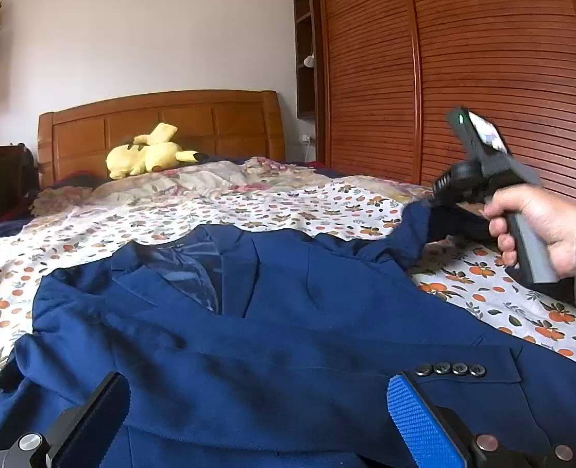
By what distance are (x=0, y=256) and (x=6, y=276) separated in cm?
32.9

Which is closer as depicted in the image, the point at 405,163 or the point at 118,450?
the point at 118,450

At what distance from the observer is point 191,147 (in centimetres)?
174.7

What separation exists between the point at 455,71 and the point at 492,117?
220 mm

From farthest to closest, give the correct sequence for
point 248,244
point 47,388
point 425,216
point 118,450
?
1. point 248,244
2. point 425,216
3. point 47,388
4. point 118,450

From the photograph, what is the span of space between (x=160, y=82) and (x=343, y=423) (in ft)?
6.67

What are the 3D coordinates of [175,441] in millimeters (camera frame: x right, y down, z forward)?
(-70, 130, 160)

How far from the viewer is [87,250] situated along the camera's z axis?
56.4 centimetres

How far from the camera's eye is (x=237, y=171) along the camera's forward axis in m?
1.52

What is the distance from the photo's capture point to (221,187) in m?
1.36

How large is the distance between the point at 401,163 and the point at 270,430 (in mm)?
1264

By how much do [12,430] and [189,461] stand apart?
0.15 meters

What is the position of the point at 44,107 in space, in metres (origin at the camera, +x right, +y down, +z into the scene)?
(-1.420, -0.847, 1.395)

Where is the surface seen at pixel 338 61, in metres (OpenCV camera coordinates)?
(0.284, -0.941, 1.521)

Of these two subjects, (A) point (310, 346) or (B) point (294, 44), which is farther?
(B) point (294, 44)

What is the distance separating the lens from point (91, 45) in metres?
1.43

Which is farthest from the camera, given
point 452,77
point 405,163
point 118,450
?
point 405,163

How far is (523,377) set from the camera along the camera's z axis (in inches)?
7.51

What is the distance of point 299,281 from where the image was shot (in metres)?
0.41

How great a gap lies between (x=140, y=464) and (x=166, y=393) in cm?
5.4

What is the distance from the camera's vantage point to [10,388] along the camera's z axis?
17.5cm

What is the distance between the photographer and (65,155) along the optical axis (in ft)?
4.73
